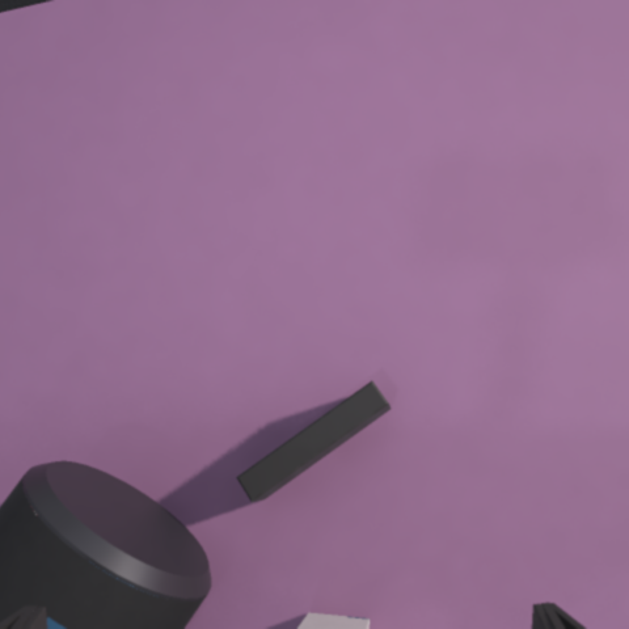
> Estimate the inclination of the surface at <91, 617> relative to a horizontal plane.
31 deg
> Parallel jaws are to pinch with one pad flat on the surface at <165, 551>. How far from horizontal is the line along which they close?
0 deg
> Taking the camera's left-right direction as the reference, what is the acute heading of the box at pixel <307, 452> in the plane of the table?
34 deg
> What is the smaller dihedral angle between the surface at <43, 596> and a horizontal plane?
6 deg
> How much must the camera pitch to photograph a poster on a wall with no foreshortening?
74 deg
